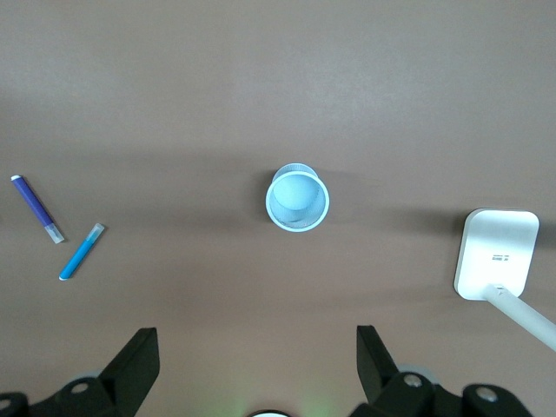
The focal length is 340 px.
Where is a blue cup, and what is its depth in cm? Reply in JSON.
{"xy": [298, 200], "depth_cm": 56.8}
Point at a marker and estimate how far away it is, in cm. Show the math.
Location: (18, 180)
Endpoints: (14, 175), (60, 241)
Apparent size = sqrt((60 - 14)^2 + (241 - 175)^2) = 80 px
Physical size: about 13.1 cm
Distance from the camera = focal length * physical size / apparent size = 340 * 13.1 / 80 = 55.7 cm
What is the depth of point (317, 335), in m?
0.65
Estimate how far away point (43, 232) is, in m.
0.60
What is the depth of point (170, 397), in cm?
69.3
